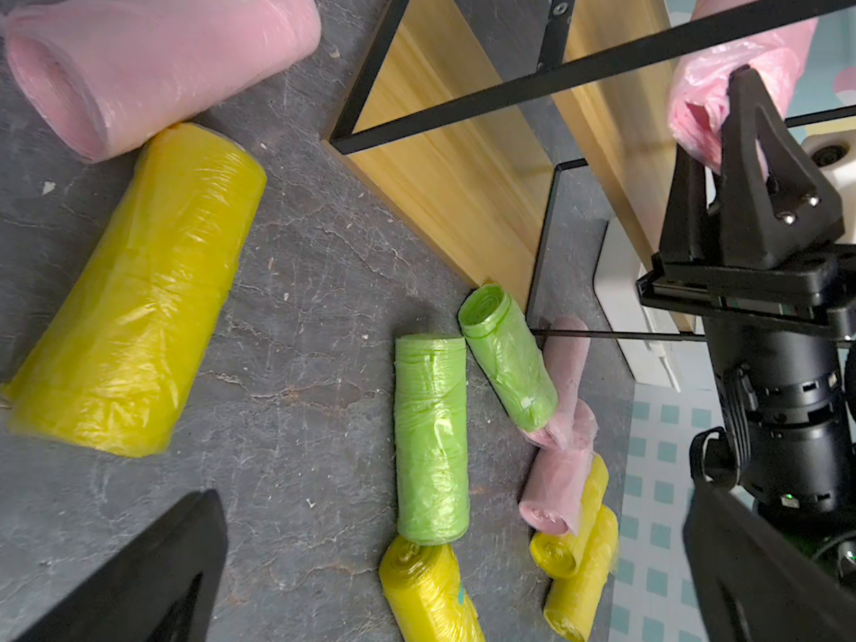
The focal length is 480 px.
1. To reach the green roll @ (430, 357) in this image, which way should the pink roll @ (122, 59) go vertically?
down
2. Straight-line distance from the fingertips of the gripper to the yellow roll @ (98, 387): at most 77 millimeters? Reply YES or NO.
NO
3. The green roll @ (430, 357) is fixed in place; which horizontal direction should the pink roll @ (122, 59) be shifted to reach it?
right
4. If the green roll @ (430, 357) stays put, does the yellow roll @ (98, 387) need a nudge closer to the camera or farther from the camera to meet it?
farther
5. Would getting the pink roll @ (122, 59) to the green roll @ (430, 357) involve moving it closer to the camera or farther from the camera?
farther
